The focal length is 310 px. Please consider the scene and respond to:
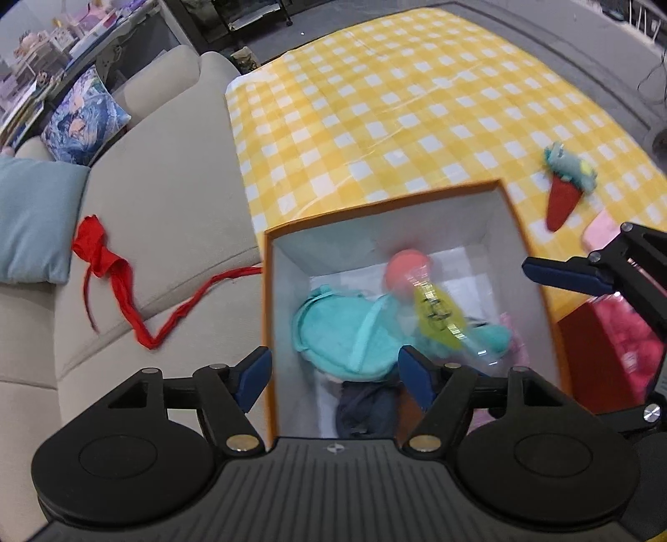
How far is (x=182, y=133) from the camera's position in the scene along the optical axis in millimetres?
600

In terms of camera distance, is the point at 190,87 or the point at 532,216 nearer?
the point at 532,216

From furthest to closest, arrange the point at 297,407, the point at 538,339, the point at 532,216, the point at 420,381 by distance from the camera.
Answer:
the point at 532,216 → the point at 297,407 → the point at 538,339 → the point at 420,381

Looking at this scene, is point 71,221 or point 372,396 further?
point 71,221

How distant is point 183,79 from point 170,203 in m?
0.58

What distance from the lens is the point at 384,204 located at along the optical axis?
0.25 meters

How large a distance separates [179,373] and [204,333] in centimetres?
6.6

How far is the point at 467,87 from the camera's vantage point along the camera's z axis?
0.43 meters

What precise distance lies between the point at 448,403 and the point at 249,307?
1.116ft

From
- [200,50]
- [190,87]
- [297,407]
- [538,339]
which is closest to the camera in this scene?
[538,339]

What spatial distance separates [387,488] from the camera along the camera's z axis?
0.05m

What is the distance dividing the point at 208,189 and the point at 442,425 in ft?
1.72

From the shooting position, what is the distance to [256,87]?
0.58 m

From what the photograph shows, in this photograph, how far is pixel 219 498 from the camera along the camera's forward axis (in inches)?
1.70

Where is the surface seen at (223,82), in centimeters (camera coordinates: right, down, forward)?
(-31.6, -55.5, 71.3)

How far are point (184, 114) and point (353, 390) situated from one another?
2.487ft

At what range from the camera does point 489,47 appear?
18.22 inches

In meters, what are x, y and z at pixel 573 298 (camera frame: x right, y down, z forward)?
(0.262, 0.020, 0.271)

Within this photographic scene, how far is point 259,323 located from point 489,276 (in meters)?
0.27

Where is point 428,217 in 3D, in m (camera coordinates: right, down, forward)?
(0.084, -0.057, 0.272)

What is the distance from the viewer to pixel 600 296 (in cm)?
11.5

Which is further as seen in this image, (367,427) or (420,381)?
(367,427)

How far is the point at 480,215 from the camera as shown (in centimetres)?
27.1
